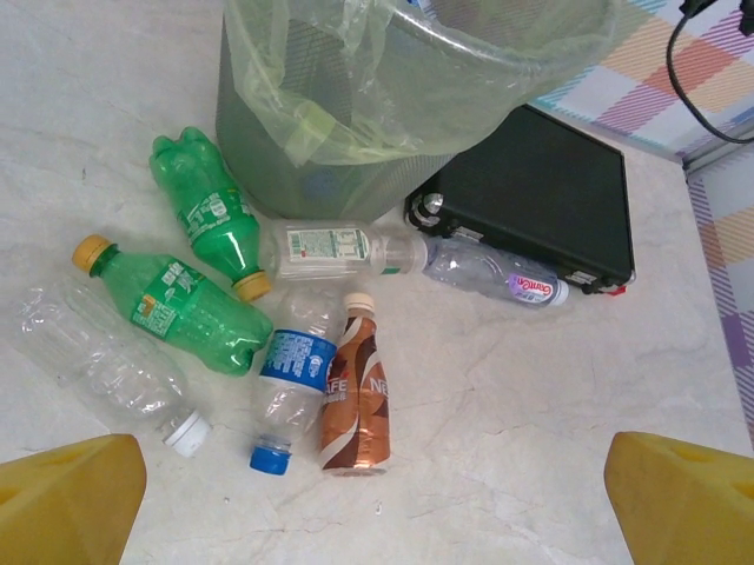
Query: From where this photo was taken, how far away is the brown bottle located at (355, 412), in centimeters? No need to be exact.
Result: 38
Query: How big is the gap between the gripper tips and the white cap located at (186, 438), in centimeters? No need to be exact.
Result: 29
Query: What's the sideways correction so the jaws line up with the blue cap located at (271, 462), in centimeters? No need to be exact.
Result: left 8
Query: Say whether the arm needs to shift left or right to align with the brown bottle located at (355, 412).
Result: left
Query: The yellow-capped green bottle located at (158, 293) — left of the gripper or not? (Y/N)
Result: Y
Query: Depth of the blue cap located at (271, 462) from the viewer, in centimeters? No need to be exact.
Result: 37
Query: Work out how far the yellow-capped green bottle located at (158, 293) is from the camera's viewpoint. [centimeters] No need to be exact.
Result: 35
